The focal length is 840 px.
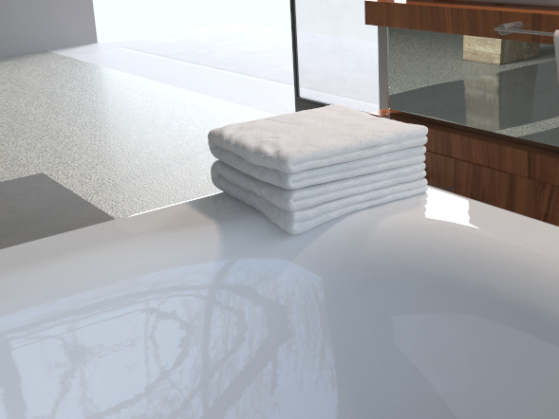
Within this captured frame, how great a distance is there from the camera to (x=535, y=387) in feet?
4.07

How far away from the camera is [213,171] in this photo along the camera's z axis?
1.66 m

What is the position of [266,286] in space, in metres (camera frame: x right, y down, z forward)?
(-0.02, 0.13, 1.47)

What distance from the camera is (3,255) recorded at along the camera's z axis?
1.40m

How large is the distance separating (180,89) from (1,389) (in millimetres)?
4082

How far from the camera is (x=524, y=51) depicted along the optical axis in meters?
2.47

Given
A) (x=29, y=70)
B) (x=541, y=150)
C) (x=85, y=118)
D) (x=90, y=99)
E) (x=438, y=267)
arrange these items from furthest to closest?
(x=29, y=70)
(x=90, y=99)
(x=85, y=118)
(x=541, y=150)
(x=438, y=267)

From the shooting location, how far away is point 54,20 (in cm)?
718

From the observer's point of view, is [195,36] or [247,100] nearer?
[247,100]

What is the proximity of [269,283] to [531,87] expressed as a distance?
4.44 ft

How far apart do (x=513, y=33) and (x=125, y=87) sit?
340 centimetres

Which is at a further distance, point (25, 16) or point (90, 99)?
point (25, 16)

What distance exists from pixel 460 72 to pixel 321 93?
674 cm

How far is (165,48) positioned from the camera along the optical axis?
686 centimetres

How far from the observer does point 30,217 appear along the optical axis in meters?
3.10

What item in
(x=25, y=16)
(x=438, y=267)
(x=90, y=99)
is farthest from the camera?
(x=25, y=16)

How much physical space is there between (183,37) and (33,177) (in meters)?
4.11

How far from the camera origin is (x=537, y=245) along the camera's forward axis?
4.37 ft

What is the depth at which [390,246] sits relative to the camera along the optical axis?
144 centimetres

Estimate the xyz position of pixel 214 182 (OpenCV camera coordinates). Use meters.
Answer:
(-0.13, -0.05, 1.66)

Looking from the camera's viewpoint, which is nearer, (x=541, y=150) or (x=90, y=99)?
(x=541, y=150)

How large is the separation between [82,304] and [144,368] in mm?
152

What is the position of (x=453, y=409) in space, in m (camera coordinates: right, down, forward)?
(0.27, 0.31, 1.35)
